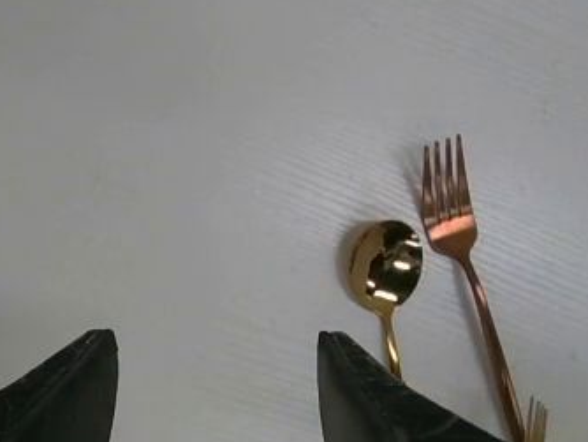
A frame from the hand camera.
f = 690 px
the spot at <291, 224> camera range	0.34 metres
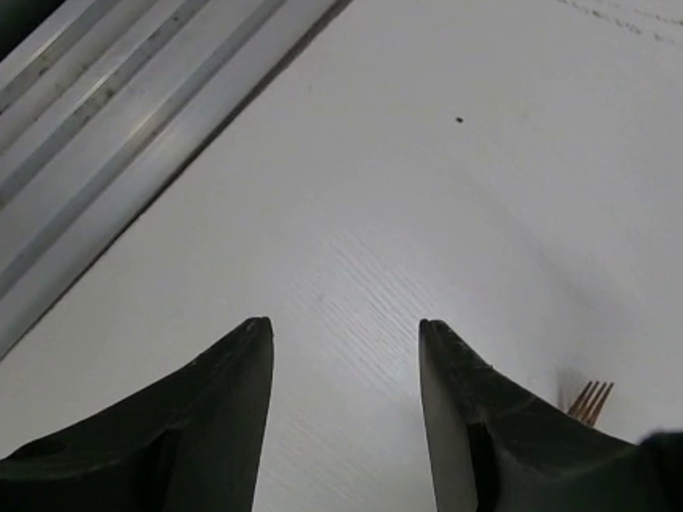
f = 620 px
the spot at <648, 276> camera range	0.43 metres
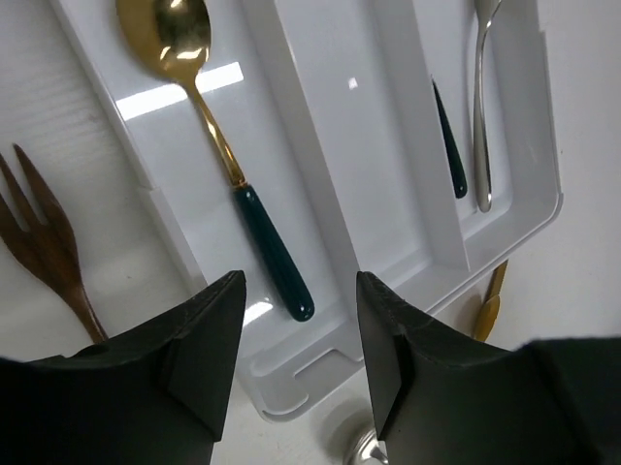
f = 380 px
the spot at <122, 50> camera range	0.16 metres
